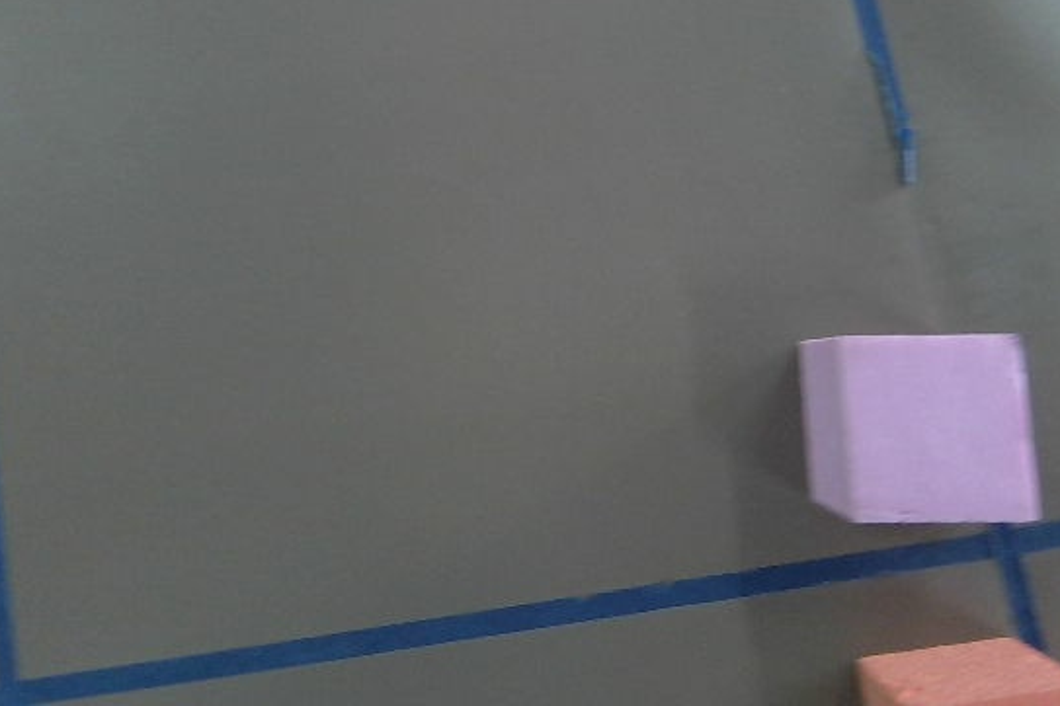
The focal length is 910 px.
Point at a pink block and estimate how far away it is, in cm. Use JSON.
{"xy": [916, 422], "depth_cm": 31.4}
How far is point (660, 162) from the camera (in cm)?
38.2
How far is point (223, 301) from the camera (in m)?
0.39
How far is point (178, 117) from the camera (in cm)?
40.3
